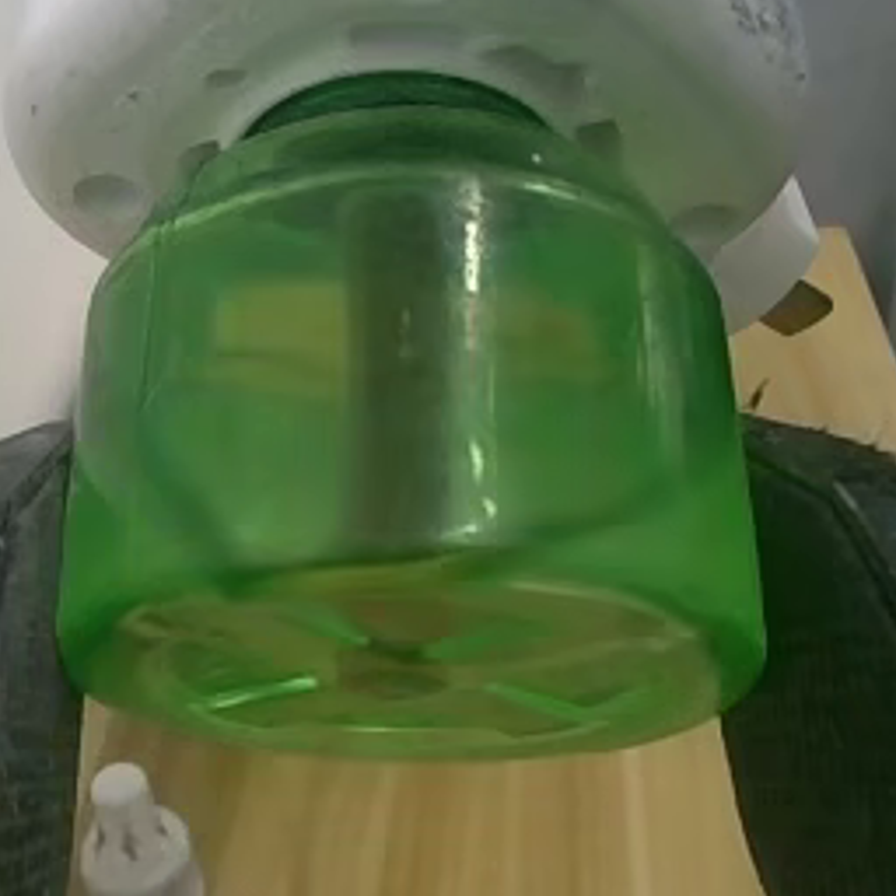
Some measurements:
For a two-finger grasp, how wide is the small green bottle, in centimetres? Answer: 3.7
